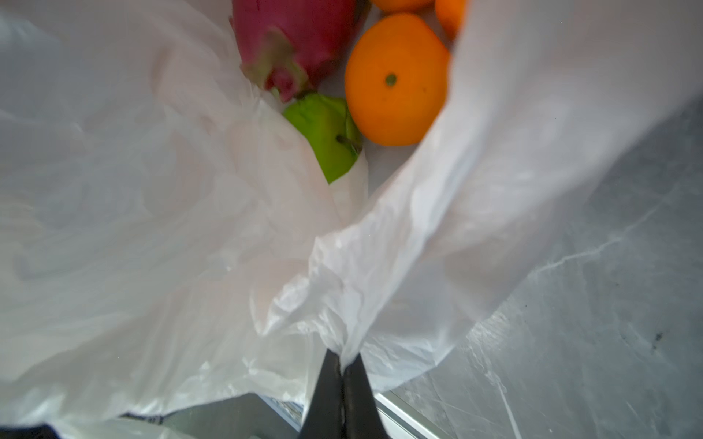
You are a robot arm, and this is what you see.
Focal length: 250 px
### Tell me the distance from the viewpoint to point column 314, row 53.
Looking through the camera, point column 314, row 53 is about 6.4 inches away.

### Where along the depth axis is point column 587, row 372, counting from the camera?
By my estimate, point column 587, row 372 is 7.0 inches from the camera.

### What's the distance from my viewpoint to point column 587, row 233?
The range from the camera to point column 587, row 233 is 6.4 inches.

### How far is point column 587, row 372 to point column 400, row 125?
The estimated distance from point column 400, row 125 to point column 587, row 372 is 8.4 inches.

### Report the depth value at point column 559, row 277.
The range from the camera to point column 559, row 277 is 6.8 inches.

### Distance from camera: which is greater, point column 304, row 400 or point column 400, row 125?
In terms of distance to the camera, between point column 304, row 400 and point column 400, row 125 the larger belongs to point column 304, row 400.

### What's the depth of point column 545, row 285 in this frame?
Point column 545, row 285 is at a depth of 7.0 inches.

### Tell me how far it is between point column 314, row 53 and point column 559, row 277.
A straight line from point column 314, row 53 to point column 559, row 277 would be 8.7 inches long.

